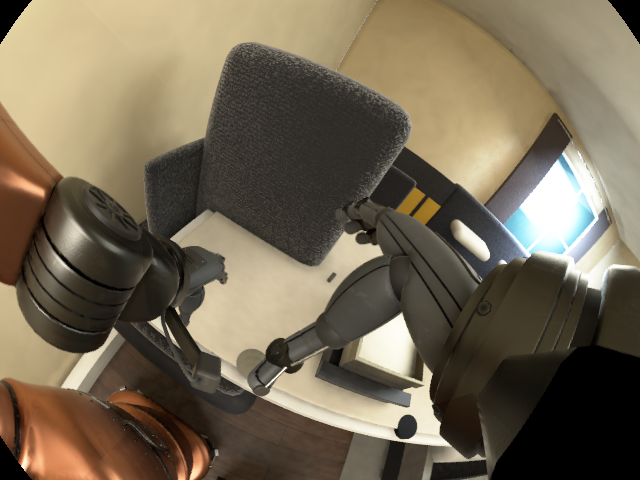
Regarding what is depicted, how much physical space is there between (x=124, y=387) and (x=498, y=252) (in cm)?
359.0

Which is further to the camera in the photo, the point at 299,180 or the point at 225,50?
the point at 225,50

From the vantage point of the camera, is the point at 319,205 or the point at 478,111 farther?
the point at 478,111

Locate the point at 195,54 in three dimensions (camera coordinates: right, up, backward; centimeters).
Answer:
(-44.2, 65.8, -52.2)

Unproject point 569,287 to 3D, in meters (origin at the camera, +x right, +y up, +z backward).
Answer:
(0.054, -0.010, -0.026)

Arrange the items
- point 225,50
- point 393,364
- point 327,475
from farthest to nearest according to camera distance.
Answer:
point 327,475 > point 225,50 > point 393,364

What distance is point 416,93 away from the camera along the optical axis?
6.030 ft

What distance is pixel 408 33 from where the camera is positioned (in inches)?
57.78

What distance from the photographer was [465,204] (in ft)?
6.893

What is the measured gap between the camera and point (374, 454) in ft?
2.998

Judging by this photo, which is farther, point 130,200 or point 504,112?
point 504,112

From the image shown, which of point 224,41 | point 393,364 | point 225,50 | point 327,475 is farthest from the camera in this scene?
point 327,475

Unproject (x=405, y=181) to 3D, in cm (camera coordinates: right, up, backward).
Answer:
(53.5, 36.6, -131.4)

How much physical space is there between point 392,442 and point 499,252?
249.8 cm

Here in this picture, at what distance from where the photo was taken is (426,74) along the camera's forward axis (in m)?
1.681

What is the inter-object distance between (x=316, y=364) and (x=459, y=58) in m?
2.738

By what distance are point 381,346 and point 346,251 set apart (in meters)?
0.451

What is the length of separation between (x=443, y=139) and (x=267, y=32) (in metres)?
2.035

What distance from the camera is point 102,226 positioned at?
0.061 metres

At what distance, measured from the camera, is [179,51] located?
453mm

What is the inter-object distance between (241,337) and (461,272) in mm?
543

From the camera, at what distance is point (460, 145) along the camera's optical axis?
1980 mm

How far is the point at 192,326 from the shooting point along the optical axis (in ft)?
1.487
